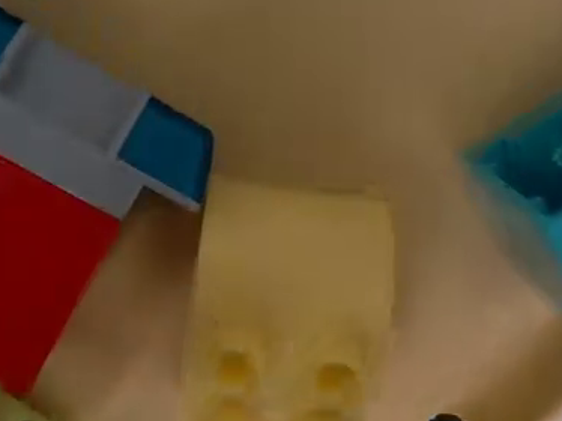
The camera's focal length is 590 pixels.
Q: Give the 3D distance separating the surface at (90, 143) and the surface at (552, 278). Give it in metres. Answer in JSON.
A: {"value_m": 0.075}
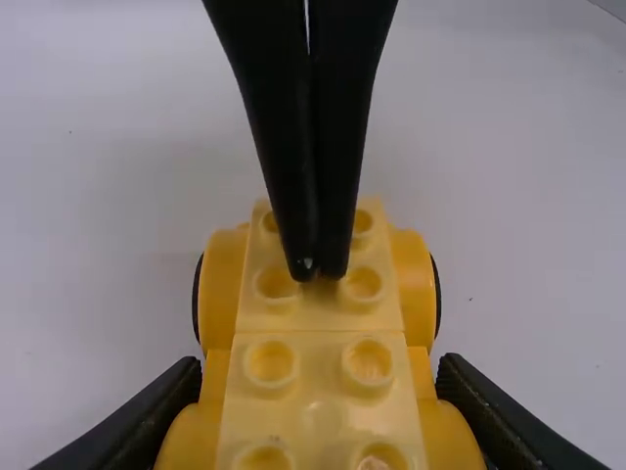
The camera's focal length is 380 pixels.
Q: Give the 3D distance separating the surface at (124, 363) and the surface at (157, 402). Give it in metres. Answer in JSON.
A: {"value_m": 0.045}
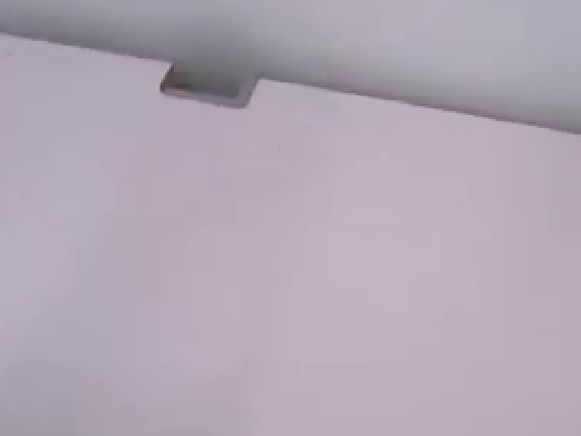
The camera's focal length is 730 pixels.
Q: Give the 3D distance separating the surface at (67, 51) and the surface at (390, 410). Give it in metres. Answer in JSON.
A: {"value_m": 0.362}
